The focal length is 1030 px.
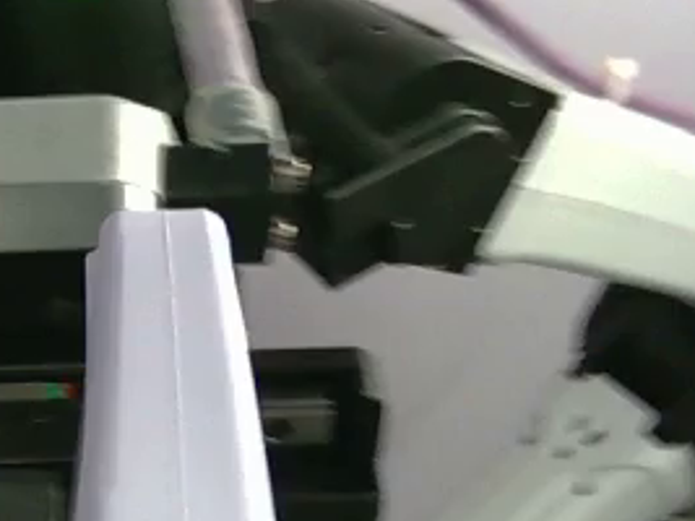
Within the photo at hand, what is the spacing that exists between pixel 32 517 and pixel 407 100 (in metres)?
0.142

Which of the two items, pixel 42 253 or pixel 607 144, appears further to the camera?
pixel 607 144

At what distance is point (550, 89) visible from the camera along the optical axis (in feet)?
0.926

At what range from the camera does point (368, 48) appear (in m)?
0.265

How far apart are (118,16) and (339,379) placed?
8.2 centimetres

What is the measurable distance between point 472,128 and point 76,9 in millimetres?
102

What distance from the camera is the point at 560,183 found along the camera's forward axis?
1.009ft

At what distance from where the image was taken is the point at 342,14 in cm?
27.8

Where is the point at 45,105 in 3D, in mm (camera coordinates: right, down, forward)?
(-39, -20, 128)

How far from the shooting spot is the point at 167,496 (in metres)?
0.067

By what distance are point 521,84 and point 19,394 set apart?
16.2 centimetres

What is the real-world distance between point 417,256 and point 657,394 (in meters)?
0.212

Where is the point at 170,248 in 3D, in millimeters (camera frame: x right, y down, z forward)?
(-16, -1, 89)

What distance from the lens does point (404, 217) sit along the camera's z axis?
0.254 metres

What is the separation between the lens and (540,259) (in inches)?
12.65

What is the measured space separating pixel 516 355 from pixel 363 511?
57.3 centimetres

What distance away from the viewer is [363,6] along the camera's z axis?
28.3 cm

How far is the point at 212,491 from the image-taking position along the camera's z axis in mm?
67

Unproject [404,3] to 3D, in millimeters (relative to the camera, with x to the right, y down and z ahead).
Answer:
(34, -164, 676)
